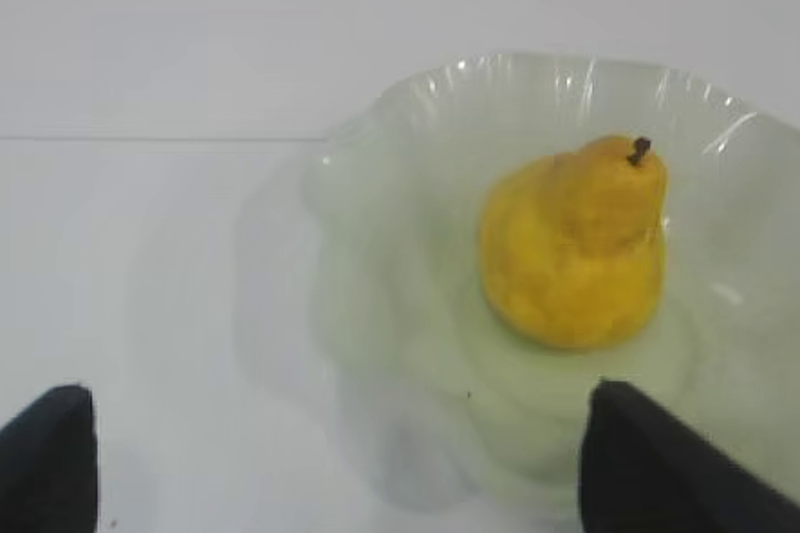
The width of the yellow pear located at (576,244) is 0.068 m.
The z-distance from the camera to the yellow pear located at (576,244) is 0.305 m.
